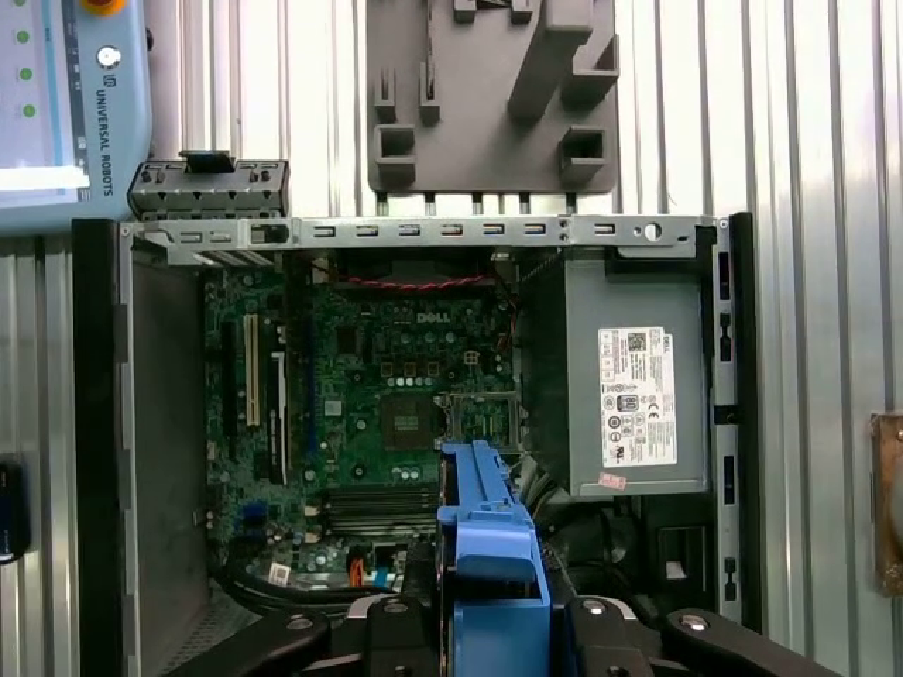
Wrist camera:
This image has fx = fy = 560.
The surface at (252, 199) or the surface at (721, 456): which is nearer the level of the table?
The surface at (252, 199).
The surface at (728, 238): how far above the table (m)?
0.166 m.
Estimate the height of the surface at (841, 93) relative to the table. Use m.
0.000 m.
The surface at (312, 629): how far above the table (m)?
0.360 m.
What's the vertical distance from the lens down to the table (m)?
0.463 m.
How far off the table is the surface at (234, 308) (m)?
0.017 m.
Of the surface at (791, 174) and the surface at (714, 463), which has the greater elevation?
The surface at (714, 463).
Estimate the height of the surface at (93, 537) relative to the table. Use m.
0.172 m.
